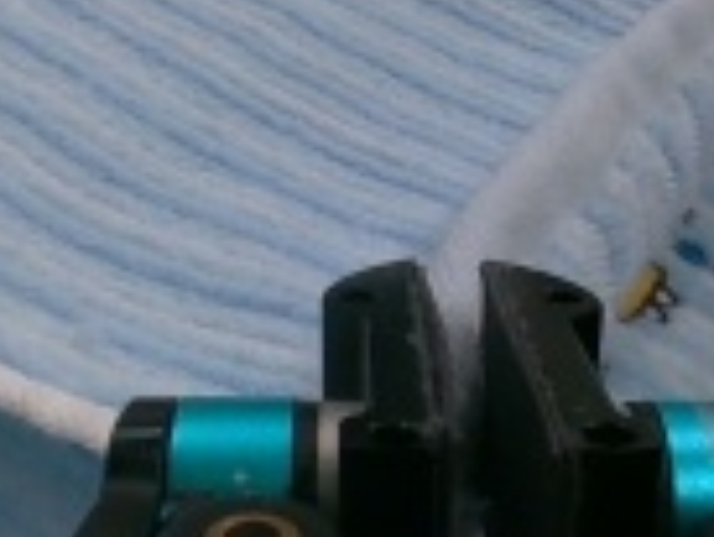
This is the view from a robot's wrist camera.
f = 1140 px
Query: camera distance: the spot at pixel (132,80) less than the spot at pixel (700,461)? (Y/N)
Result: N.
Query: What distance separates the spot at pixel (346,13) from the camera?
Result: Roughly 271 millimeters from the viewpoint.
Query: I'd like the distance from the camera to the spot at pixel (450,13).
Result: It's roughly 285 millimeters from the lens.
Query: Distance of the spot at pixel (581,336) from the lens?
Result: About 100 millimeters from the camera.
